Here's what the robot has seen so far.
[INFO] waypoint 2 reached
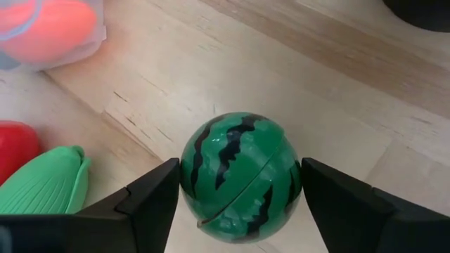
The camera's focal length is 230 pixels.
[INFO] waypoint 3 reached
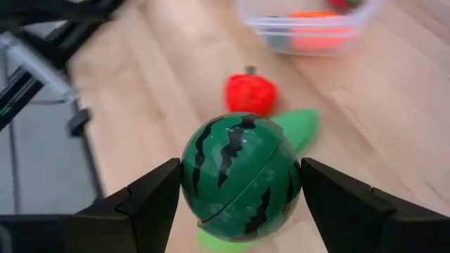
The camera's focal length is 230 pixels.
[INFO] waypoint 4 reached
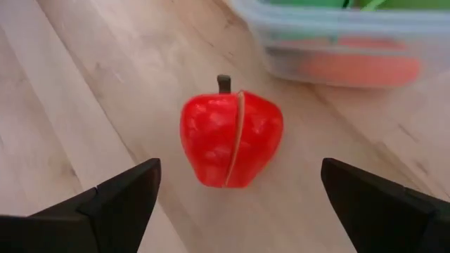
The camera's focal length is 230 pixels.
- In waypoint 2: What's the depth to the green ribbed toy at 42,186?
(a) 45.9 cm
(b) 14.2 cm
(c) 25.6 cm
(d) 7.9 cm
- (b)
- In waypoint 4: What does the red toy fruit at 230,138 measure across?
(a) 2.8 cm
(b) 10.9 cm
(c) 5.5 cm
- (c)
